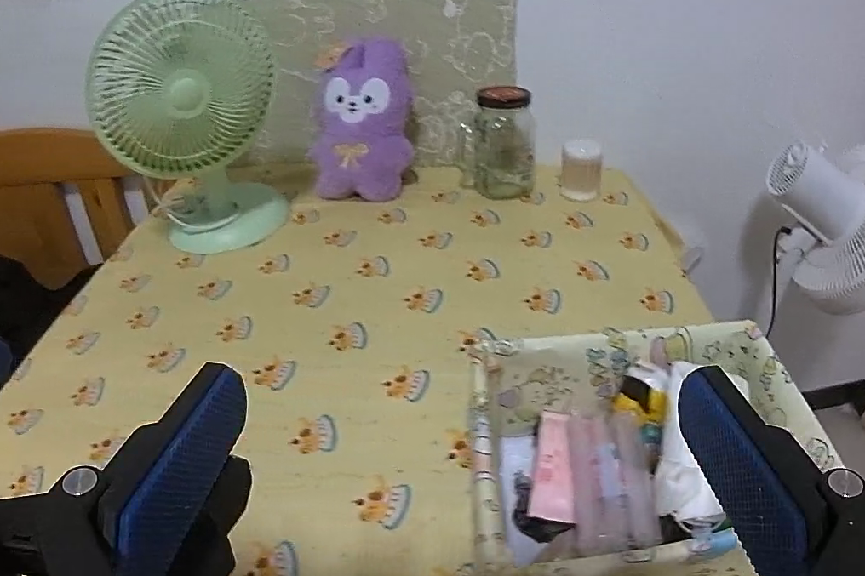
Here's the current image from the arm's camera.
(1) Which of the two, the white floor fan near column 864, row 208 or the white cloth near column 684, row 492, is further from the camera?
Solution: The white floor fan.
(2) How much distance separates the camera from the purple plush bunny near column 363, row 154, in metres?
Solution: Looks like 0.680 metres.
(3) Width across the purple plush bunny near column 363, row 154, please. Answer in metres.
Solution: I'd estimate 0.115 metres.
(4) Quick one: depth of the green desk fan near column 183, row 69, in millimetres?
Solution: 457 millimetres.
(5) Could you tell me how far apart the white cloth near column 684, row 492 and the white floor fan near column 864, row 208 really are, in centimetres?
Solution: Just about 64.9 centimetres.
